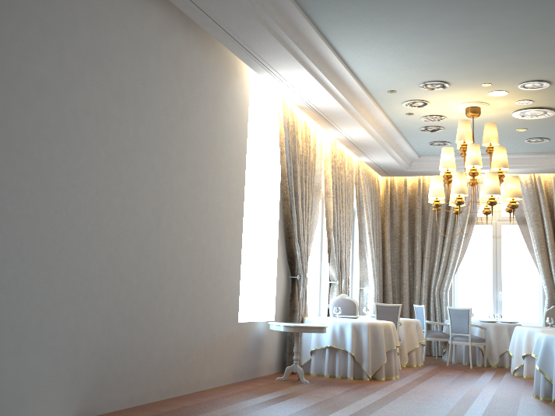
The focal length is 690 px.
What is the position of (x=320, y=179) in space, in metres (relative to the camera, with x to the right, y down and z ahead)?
(0.74, -0.51, 12.14)

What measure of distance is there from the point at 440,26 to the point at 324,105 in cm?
284

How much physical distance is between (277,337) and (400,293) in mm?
6251

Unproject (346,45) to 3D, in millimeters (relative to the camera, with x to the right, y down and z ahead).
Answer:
(877, -2069, 8772)

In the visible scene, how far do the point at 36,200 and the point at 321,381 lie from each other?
221 inches

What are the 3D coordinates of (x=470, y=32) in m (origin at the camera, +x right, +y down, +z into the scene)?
(2.27, -2.08, 8.23)

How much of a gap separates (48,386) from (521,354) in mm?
9095

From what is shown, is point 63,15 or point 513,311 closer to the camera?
point 63,15

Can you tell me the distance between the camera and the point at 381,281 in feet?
52.7

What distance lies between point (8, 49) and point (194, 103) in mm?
3093

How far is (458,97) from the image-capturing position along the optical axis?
10867 mm

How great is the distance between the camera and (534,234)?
1525 cm

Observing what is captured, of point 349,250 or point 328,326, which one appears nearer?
point 328,326

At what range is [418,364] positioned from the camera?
42.7 ft

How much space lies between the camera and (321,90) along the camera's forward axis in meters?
9.85

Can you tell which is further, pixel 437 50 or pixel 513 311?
pixel 513 311

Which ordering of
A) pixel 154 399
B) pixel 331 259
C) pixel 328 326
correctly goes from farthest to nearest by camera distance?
1. pixel 331 259
2. pixel 328 326
3. pixel 154 399

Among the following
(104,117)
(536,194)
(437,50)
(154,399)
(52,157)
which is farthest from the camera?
(536,194)

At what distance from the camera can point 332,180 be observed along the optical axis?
42.4 feet

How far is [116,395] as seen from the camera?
642cm

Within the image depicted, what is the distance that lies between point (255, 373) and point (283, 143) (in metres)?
3.41

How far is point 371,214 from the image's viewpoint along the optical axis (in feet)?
50.6

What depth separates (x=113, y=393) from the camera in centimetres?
638
